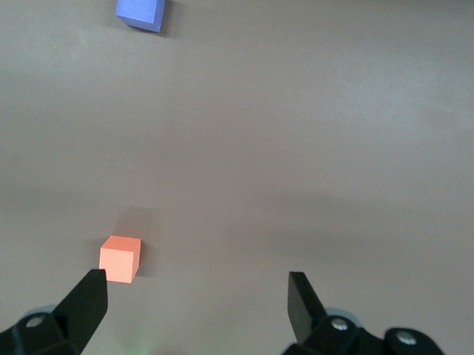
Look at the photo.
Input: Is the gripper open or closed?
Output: The gripper is open.
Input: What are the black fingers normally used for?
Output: They are normally used for gripping and picking up objects.
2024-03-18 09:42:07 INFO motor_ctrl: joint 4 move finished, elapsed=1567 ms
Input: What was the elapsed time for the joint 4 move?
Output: The elapsed time was 1567 ms.
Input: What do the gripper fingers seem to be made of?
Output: They seem to be made of black plastic or metal.
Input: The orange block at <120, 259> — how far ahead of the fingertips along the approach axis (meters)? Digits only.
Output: 0.378
